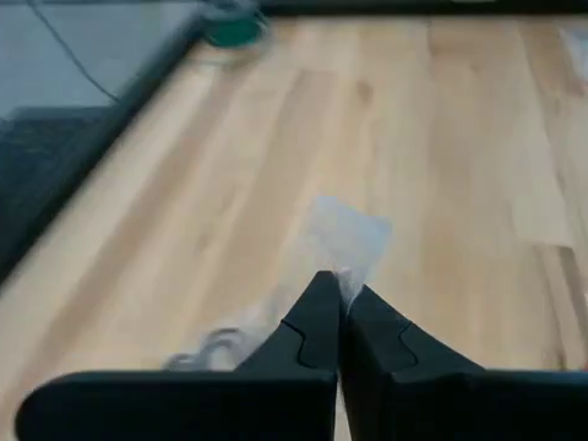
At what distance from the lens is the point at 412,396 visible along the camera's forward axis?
5.1 centimetres

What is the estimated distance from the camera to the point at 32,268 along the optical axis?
279 mm

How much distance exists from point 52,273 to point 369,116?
10.76 inches

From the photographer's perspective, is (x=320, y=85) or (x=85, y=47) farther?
(x=85, y=47)

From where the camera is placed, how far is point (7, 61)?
7.716 feet

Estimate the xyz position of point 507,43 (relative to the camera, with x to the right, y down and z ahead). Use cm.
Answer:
(21.6, -17.9, 39.6)

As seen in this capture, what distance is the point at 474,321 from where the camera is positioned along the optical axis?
21.3 cm

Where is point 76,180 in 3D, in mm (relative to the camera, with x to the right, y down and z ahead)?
(-178, -32, 326)

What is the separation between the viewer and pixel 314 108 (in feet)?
1.190

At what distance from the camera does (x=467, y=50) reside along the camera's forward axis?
395mm

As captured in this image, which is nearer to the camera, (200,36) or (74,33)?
(200,36)

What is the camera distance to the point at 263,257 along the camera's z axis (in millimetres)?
259

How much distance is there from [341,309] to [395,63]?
37.2 cm

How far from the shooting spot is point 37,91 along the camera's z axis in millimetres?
2066

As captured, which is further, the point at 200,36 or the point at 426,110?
the point at 200,36

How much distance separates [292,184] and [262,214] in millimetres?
36

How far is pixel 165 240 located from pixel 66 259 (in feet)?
0.235

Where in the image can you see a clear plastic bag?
(349, 235)
